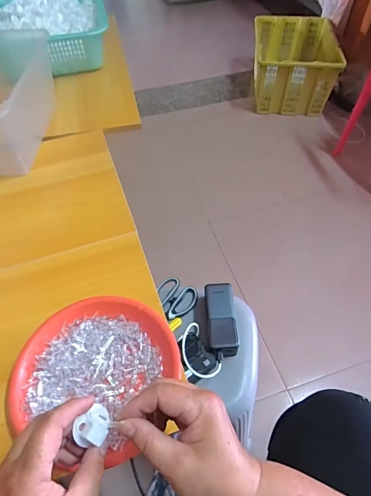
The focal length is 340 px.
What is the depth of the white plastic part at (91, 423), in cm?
28.6
